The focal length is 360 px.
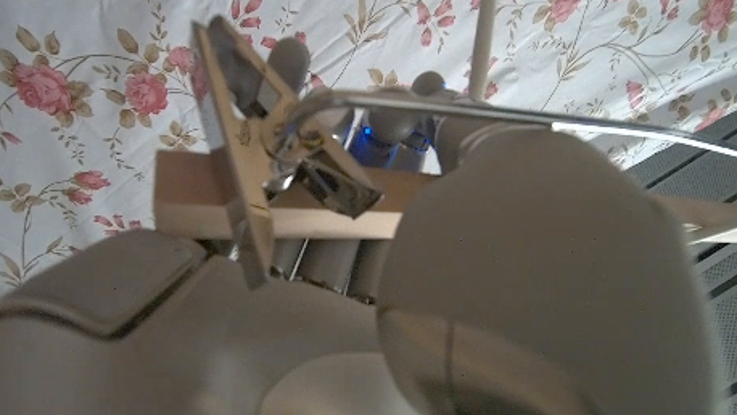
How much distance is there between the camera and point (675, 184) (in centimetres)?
147.6

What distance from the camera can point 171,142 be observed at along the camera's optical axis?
45.7cm

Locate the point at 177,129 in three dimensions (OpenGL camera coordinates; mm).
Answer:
(-255, 96, -451)

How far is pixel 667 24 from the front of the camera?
0.61 metres

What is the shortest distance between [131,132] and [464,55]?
466 mm

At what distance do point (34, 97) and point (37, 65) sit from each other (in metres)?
0.04

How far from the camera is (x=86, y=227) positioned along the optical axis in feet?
1.57

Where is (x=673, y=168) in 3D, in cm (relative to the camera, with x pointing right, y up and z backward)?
(116.2, 14.1, -150.8)

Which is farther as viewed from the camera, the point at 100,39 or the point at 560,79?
the point at 560,79

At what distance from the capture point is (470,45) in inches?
20.65

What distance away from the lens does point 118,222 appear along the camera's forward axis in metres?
0.49

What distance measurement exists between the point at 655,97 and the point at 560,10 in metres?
0.28

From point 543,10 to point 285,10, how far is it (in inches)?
14.36

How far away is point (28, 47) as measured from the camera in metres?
0.35

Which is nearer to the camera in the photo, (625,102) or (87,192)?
(87,192)

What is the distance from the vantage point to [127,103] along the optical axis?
0.41m

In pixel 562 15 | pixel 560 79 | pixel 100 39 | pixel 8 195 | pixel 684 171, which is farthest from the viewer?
pixel 684 171

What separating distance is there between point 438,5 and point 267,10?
22.2 centimetres

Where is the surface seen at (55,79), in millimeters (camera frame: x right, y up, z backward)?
(-359, 136, -373)

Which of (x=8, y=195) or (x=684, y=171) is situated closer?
(x=8, y=195)

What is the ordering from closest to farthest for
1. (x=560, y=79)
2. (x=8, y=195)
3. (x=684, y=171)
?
(x=8, y=195) < (x=560, y=79) < (x=684, y=171)

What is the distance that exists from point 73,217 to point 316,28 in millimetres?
415

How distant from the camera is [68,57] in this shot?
367mm
